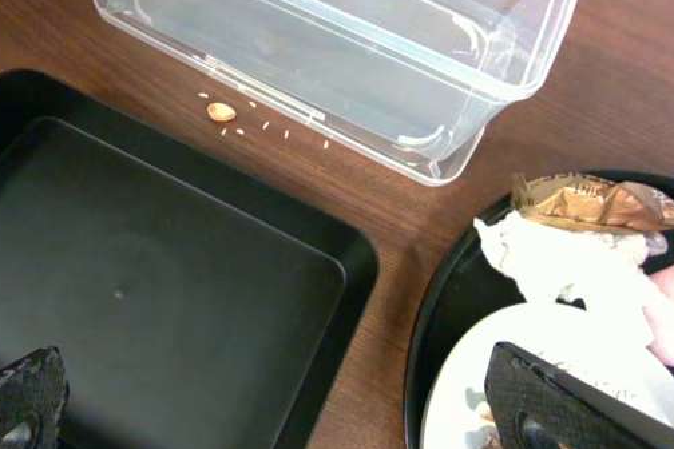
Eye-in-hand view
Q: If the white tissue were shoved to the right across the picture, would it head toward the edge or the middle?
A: the edge
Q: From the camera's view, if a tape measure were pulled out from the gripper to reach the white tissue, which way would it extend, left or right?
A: right
